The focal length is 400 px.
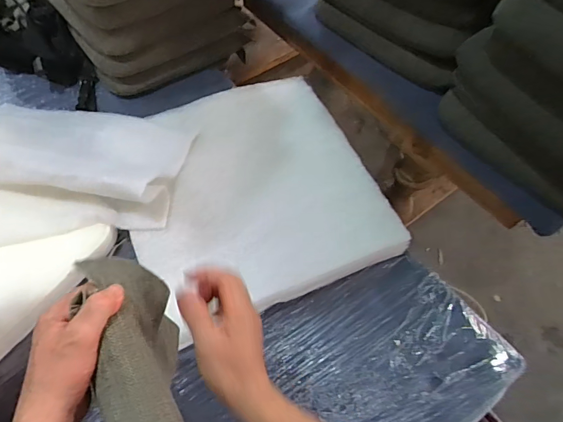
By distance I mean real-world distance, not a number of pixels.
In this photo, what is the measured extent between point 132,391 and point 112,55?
35.24 inches

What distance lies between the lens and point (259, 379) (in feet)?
1.302

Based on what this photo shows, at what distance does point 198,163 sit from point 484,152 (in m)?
0.603

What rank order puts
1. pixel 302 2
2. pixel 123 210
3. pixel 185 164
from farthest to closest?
1. pixel 302 2
2. pixel 185 164
3. pixel 123 210

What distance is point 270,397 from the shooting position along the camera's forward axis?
0.392 meters

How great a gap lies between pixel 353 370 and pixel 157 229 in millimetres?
474

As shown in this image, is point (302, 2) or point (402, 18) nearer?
point (402, 18)

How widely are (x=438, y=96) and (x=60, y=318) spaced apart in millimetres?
907

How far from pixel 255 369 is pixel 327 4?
3.298ft

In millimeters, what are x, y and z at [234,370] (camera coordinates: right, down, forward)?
(-46, 154, 383)

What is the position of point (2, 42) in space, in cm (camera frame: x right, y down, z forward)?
(-75.7, -45.7, 102.7)

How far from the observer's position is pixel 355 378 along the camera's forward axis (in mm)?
766

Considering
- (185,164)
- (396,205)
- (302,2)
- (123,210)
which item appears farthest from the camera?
(396,205)

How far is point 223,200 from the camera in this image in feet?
2.842

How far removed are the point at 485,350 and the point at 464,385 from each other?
89 mm

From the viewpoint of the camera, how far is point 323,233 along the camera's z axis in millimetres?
863

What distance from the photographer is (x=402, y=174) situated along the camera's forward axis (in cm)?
119.5

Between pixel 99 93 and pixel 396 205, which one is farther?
pixel 396 205

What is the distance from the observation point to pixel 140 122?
0.950 m

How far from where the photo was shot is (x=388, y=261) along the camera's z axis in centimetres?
87.6

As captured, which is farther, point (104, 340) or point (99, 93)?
point (99, 93)

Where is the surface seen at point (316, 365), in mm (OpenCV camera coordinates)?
(64, 295, 769)

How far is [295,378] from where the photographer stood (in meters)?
0.749
